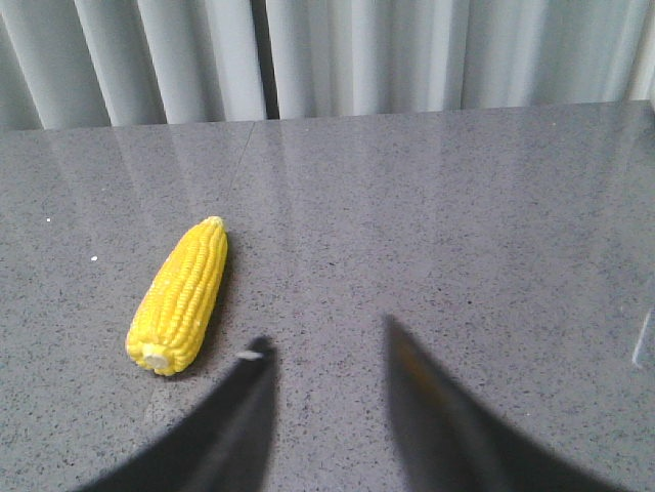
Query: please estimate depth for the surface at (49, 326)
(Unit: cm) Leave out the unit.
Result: 41
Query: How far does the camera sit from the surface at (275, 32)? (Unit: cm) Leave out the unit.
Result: 70
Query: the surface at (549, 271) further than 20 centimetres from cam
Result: yes
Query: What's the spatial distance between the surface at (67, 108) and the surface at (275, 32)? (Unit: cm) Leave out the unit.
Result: 35
